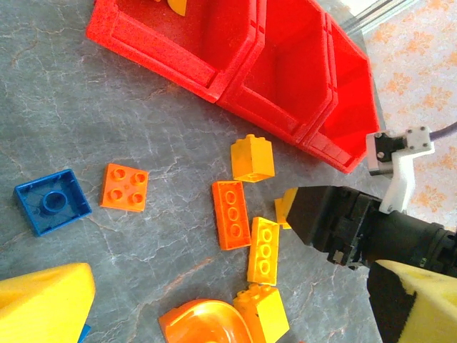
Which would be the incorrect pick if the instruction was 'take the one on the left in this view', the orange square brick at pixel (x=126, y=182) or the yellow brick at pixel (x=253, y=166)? the yellow brick
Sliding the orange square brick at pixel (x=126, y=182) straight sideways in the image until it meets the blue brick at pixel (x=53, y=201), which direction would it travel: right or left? left
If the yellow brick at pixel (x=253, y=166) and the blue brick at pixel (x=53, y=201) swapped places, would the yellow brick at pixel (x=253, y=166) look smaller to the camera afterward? no
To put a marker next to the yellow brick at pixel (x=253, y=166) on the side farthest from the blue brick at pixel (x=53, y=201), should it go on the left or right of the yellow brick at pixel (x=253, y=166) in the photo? right
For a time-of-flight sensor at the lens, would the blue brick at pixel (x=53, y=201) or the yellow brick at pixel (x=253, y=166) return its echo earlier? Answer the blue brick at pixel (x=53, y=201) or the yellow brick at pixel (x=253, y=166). the blue brick
